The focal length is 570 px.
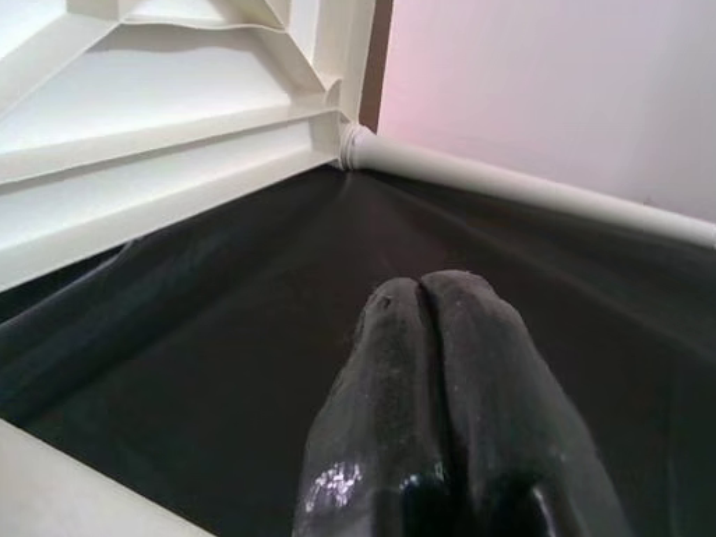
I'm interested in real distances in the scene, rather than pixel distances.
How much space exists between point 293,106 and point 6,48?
27.6cm

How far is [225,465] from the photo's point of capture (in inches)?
8.73

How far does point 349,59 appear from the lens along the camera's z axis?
55.4 centimetres

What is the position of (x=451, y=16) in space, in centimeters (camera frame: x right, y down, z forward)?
(11.3, -30.4, 65.9)

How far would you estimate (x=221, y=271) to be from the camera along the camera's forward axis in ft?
1.178

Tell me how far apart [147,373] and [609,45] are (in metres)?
0.601

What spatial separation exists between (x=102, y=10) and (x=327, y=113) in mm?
296

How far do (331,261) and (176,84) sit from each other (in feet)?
0.498

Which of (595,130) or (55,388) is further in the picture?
(595,130)

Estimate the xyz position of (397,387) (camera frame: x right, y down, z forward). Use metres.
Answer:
(0.004, 0.013, 0.064)

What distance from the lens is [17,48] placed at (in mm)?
243

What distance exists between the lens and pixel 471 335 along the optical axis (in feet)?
0.232

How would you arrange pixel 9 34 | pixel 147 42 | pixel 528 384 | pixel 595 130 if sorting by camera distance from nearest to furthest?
pixel 528 384 → pixel 9 34 → pixel 147 42 → pixel 595 130

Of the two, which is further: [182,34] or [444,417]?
[182,34]

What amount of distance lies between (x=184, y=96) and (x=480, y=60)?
43.3 centimetres

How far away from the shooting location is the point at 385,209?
1.648 feet

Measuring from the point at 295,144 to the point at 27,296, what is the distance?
11.70 inches

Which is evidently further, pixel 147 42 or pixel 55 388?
pixel 147 42

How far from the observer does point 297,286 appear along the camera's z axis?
35.7cm

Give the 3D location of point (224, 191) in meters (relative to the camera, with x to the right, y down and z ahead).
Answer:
(-0.103, -0.059, 0.435)

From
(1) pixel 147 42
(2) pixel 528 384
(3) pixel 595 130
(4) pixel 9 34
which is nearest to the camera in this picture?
(2) pixel 528 384

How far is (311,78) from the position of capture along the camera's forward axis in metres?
0.504

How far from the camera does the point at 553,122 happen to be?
0.658m
